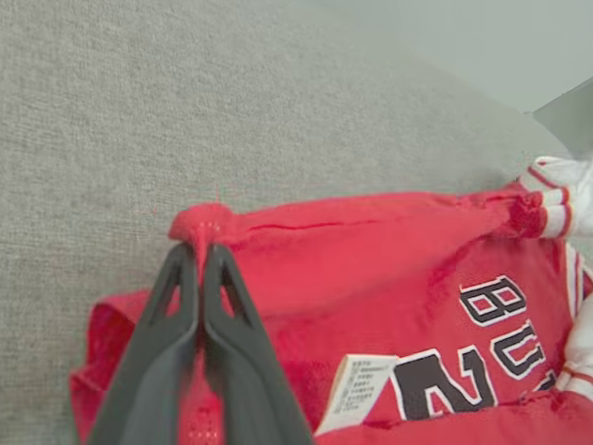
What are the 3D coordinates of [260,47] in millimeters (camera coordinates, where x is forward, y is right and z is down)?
(283, -22, -107)

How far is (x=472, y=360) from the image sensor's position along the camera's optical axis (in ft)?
0.898

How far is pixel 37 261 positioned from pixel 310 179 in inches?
5.94

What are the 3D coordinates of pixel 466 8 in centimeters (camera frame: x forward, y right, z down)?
(82.0, 27.0, -34.7)

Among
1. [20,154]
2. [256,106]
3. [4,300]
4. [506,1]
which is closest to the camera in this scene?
[4,300]

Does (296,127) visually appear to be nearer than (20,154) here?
No

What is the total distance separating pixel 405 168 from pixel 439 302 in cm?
9.1

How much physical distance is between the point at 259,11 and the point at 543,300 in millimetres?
278

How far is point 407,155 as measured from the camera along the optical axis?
0.332m

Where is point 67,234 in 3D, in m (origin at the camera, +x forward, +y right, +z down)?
(0.145, -0.078, 0.004)

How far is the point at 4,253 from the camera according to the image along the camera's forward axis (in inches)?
5.04

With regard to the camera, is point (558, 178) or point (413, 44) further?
point (413, 44)

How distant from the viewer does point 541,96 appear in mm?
1102

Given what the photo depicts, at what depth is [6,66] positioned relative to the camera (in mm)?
156

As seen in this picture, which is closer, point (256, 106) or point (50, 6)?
point (50, 6)

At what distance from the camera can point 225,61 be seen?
25.1 cm

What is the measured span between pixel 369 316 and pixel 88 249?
141 millimetres

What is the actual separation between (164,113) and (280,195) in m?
0.069

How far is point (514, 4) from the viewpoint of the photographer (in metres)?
0.840

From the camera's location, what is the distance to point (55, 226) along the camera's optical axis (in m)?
0.143

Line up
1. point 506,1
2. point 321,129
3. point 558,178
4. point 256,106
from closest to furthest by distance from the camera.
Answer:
1. point 256,106
2. point 321,129
3. point 558,178
4. point 506,1

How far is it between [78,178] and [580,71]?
1137 millimetres

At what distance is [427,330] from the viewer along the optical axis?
26.0 cm
